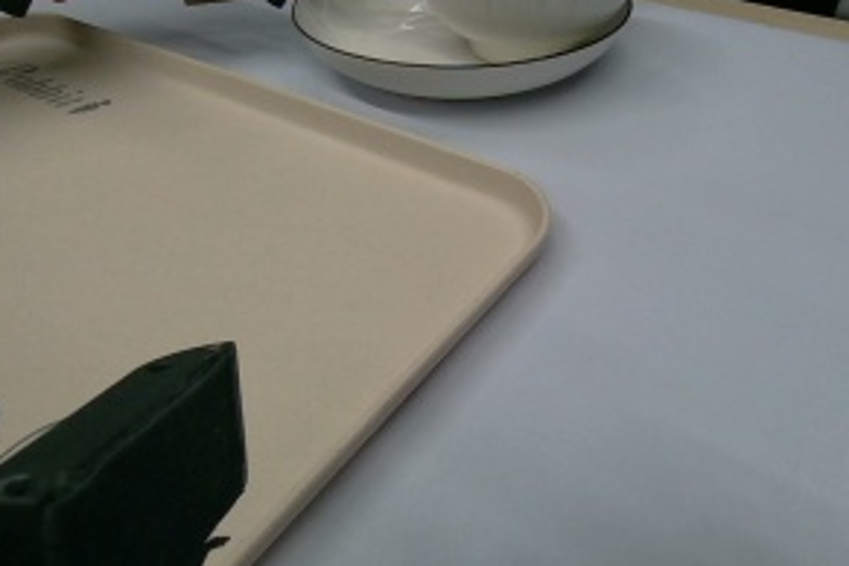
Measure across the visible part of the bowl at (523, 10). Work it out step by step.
Real size ≈ 8.7 cm
Edges: (436, 13), (617, 13)
Size in the image = 617 − 436 = 181 px
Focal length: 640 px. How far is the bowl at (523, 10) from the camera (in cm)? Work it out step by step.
Depth = focal length × real size ÷ size in the image = 640 × 8.7 ÷ 181 = 30.8 cm
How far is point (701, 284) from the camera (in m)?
0.224
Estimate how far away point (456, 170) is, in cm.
26.2
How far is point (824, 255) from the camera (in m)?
0.233
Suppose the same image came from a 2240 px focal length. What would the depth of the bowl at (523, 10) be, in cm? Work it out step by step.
Depth = focal length × real size ÷ size in the image = 2240 × 8.7 ÷ 181 = 107.7 cm
